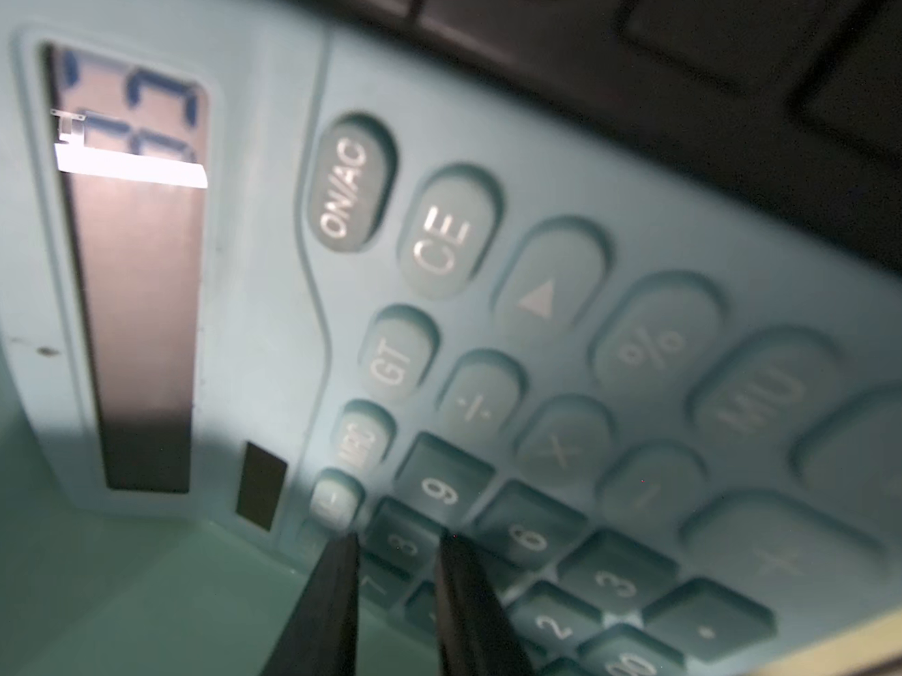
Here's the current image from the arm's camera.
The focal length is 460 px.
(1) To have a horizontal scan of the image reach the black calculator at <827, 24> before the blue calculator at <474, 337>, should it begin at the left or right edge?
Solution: right
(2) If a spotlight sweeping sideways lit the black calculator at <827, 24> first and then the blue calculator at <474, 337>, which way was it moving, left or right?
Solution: left
